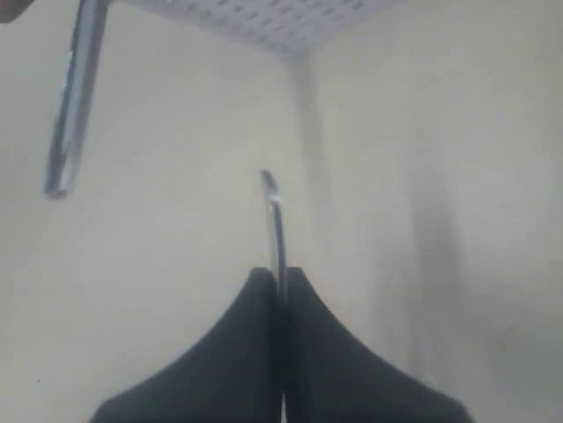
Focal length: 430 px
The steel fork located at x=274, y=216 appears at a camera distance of 0.21 m.
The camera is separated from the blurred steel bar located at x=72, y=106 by 0.12 m.
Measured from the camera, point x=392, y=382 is 0.06 m away.
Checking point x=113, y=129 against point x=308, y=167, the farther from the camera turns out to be point x=113, y=129.
